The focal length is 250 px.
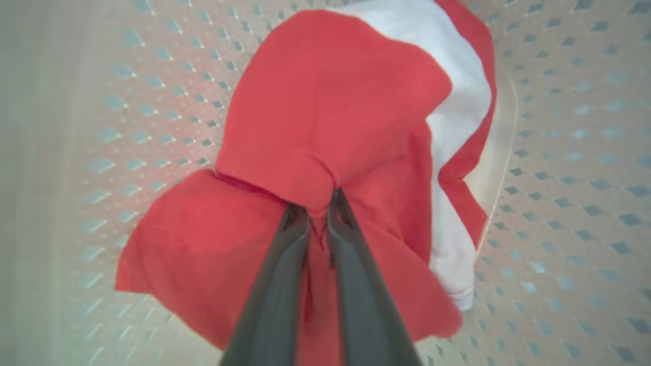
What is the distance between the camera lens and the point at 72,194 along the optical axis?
94 millimetres

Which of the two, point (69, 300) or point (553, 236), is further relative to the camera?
point (553, 236)

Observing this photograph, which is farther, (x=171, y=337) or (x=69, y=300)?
(x=171, y=337)

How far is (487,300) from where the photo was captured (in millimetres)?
148

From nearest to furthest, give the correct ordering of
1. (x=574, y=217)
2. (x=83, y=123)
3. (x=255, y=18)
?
(x=83, y=123) → (x=574, y=217) → (x=255, y=18)

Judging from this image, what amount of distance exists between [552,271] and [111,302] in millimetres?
220

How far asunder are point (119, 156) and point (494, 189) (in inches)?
8.21

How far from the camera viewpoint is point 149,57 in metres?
0.105

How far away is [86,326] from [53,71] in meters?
0.111

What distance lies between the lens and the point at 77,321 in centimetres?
10.4

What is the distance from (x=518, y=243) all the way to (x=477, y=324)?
0.056 meters

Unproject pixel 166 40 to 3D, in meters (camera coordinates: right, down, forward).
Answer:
(-0.071, -0.060, 0.108)

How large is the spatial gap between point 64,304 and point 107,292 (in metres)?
0.019

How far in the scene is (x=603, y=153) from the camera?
0.340ft

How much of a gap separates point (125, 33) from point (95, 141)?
4.5cm

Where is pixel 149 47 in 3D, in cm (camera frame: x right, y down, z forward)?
(-7.5, -5.5, 10.3)

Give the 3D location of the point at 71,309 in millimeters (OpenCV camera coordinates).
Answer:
(-110, 59, 101)

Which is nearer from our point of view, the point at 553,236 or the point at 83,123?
the point at 83,123

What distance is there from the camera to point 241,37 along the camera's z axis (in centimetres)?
14.0

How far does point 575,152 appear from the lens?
0.116 metres

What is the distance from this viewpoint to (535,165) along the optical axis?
136 millimetres

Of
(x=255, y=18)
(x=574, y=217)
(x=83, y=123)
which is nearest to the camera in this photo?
(x=83, y=123)

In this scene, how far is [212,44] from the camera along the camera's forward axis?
0.129m
